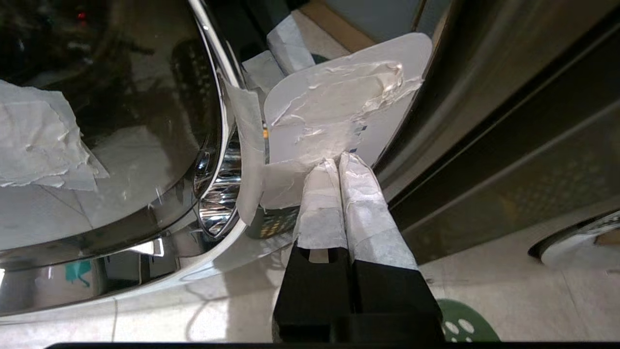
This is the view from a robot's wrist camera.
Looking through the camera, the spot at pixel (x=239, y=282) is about 0.648 meters away.
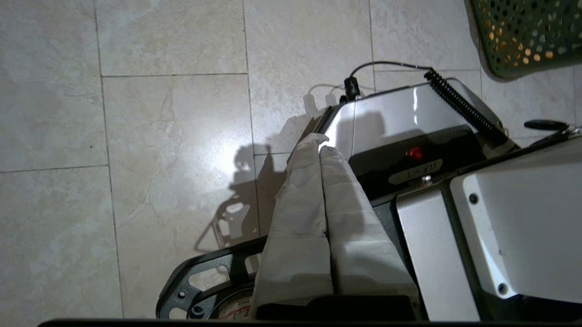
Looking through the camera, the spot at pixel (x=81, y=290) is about 0.701 meters away.
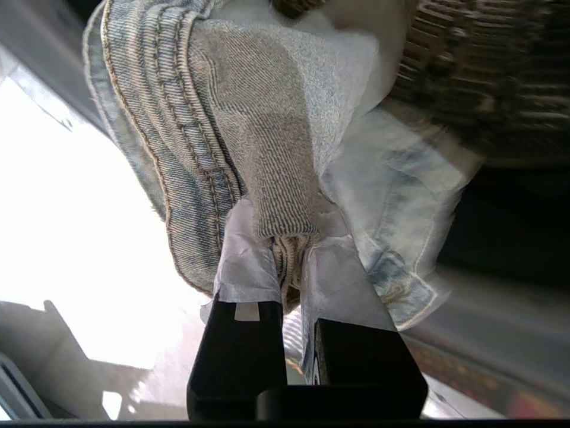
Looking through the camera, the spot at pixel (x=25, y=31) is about 0.290 meters away.
